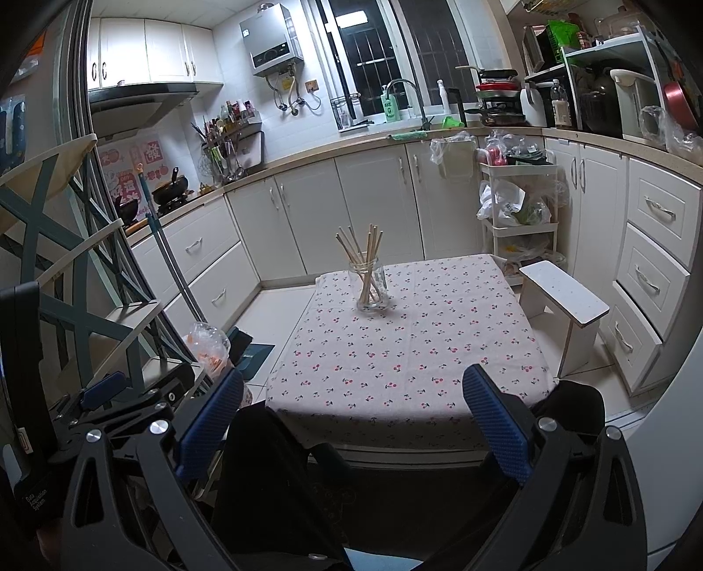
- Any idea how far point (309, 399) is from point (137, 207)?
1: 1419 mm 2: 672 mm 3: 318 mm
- 1
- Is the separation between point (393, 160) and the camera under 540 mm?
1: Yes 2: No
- 2
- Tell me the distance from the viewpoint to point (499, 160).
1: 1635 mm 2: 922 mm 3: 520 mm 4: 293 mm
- 2
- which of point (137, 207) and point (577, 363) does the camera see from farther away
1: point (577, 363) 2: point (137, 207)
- 2
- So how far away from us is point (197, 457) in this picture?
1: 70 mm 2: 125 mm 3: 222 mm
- 1
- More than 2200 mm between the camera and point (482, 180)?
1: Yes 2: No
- 2
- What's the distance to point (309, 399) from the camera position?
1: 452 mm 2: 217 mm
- 1
